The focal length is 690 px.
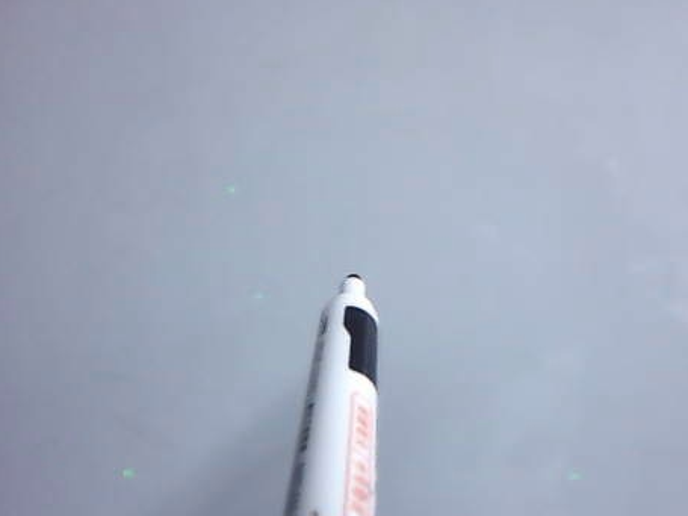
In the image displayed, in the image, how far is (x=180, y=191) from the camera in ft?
1.136

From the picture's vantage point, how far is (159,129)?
350 mm

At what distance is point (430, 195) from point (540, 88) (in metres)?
0.066

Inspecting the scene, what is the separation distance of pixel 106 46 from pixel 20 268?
0.125 meters

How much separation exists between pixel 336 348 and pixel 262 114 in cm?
20.9

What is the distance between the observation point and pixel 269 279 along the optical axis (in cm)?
33.1

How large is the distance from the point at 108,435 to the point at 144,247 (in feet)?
0.340

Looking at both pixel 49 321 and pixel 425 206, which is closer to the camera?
pixel 425 206

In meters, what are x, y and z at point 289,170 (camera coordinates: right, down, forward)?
(-0.026, -0.041, 0.329)

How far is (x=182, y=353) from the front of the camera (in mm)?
351

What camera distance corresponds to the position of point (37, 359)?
0.380 meters

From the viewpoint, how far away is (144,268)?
1.156 feet

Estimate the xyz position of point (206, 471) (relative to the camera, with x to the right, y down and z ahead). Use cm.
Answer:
(-7.0, 10.9, 35.4)

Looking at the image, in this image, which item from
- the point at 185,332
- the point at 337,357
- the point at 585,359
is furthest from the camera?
the point at 185,332

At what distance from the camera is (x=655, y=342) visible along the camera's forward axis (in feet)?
0.912

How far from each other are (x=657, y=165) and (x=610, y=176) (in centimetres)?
1.9

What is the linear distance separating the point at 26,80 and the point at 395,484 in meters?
0.278

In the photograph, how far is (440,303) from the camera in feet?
1.003

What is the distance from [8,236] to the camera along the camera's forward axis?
38.0 cm

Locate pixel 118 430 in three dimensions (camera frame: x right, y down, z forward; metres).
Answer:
(-0.118, 0.091, 0.368)

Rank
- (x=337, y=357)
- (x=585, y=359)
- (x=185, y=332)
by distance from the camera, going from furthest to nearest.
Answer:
(x=185, y=332) > (x=585, y=359) > (x=337, y=357)

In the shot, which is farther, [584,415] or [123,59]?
[123,59]

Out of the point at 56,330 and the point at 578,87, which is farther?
the point at 56,330
